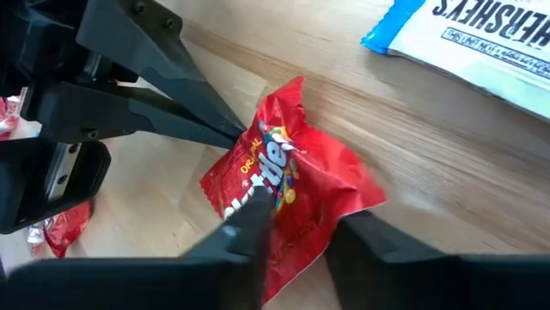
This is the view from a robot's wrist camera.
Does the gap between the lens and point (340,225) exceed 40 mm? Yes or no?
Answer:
yes
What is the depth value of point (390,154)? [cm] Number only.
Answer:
9.9
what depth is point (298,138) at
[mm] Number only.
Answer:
106
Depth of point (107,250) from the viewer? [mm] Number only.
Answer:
200
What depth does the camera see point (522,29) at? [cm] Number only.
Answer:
7.3
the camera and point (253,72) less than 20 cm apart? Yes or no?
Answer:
yes
